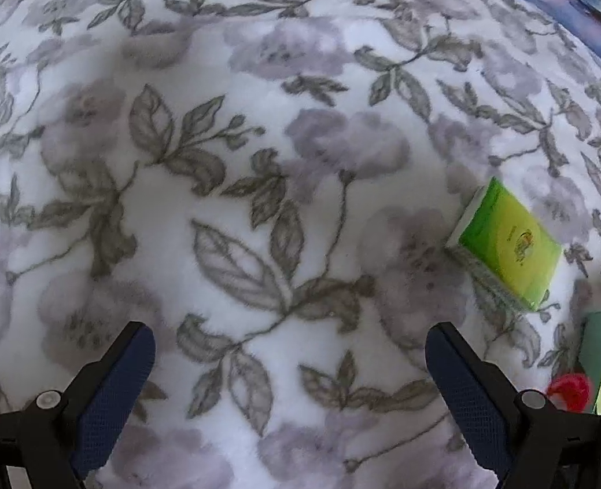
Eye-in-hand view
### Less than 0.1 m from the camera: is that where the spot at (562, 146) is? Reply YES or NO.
NO

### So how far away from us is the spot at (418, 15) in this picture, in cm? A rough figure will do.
22 cm

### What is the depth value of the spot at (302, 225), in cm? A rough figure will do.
18 cm

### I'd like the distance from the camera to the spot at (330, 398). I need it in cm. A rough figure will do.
16 cm

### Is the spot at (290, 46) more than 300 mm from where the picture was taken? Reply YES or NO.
NO

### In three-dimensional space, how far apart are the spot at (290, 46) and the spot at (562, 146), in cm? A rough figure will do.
22 cm

